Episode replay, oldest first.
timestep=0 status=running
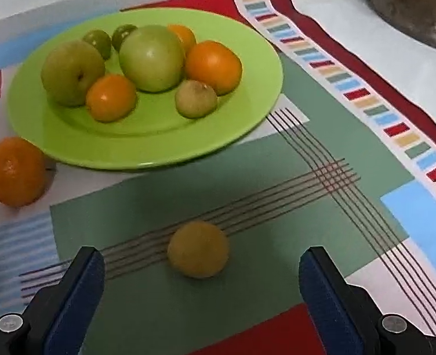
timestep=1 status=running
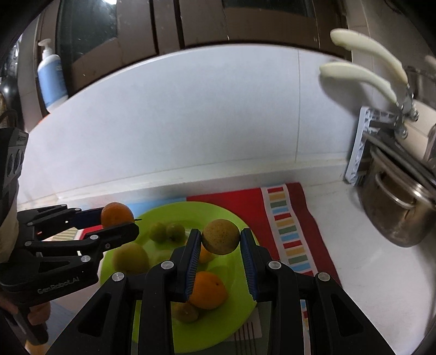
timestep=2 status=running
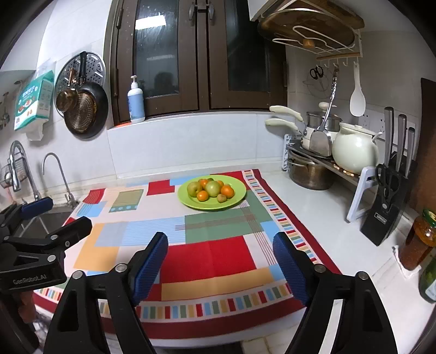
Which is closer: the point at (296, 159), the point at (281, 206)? the point at (281, 206)
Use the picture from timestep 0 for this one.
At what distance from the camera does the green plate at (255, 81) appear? 26.1 cm
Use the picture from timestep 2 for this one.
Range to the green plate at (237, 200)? 48.1 cm
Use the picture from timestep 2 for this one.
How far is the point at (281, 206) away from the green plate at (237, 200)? 13.5 cm
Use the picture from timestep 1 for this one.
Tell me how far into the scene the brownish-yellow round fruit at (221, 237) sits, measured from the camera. 11.0 cm
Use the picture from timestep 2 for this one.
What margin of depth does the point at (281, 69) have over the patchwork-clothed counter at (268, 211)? 12.5 cm
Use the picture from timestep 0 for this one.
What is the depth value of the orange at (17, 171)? 17.9 cm
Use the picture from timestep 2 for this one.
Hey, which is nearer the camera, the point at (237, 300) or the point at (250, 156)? the point at (237, 300)
